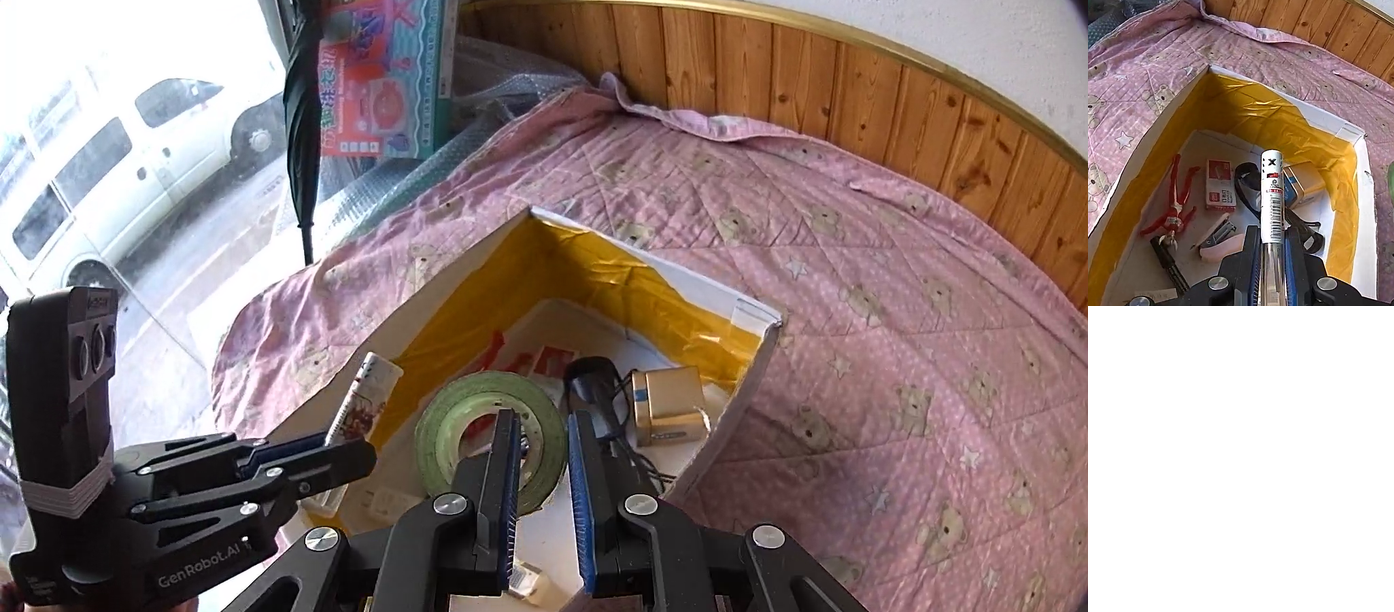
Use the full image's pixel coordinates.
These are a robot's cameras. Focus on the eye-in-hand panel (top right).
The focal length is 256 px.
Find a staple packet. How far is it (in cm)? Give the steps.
Pixel: (1222, 189)
Edges: (1205, 185), (1231, 185)
Size in the image = 1231 - 1205 = 26 px
Physical size ~ 3.3 cm
Distance = focal length * physical size / size in the image = 256 * 3.3 / 26 = 32.5 cm
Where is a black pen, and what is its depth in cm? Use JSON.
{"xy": [1172, 264], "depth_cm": 24.4}
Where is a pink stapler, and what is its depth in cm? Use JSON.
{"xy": [1222, 239], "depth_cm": 27.7}
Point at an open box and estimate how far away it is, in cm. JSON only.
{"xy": [1367, 202], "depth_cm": 26.0}
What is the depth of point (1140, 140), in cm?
19.9
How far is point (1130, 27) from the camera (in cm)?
44.5
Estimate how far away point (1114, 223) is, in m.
0.181
